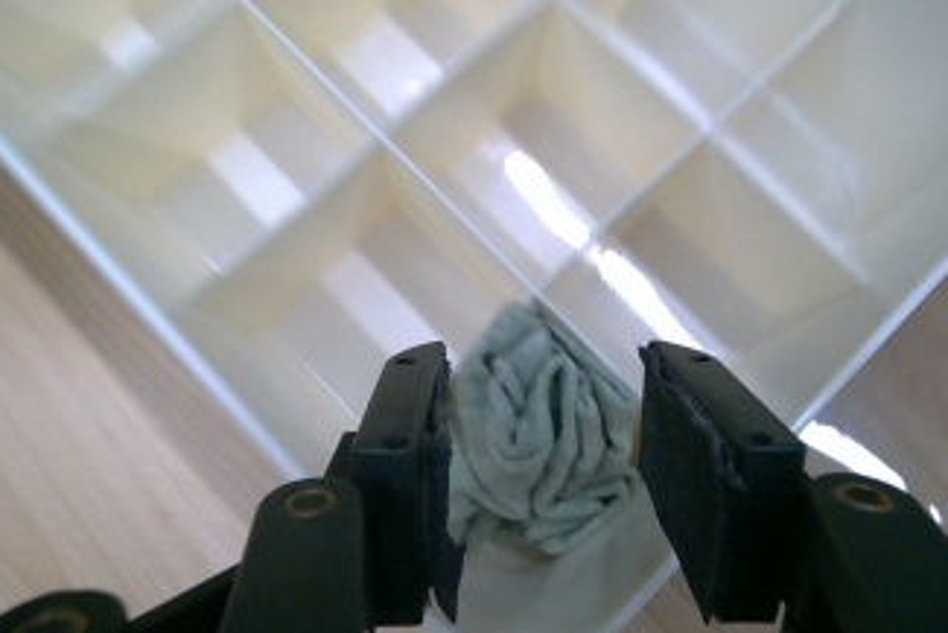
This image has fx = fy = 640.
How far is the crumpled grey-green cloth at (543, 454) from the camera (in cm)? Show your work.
True size ≈ 5.8 cm
Edges: (541, 552), (548, 307)
Size in the image = sqrt((548 - 541)^2 + (552 - 307)^2) = 245 px
Distance = focal length * true size / size in the image = 640 * 5.8 / 245 = 15.2 cm
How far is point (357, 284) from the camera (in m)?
0.204
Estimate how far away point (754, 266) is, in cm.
19.4
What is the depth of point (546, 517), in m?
0.146
